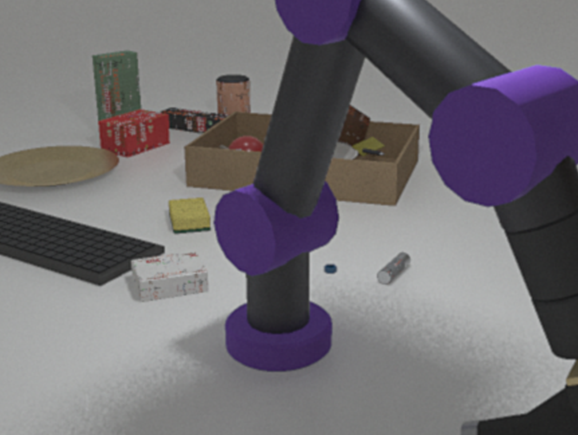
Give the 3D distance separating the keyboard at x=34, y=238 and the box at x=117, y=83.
0.61 m.
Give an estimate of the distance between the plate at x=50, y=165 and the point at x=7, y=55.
1.24 m.
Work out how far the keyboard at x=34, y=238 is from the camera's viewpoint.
1.26 m.
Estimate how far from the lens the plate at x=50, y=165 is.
1.62 m.
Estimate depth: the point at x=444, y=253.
1.23 m.
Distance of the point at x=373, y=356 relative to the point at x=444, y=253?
0.32 m.
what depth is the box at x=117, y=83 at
1.78 m.
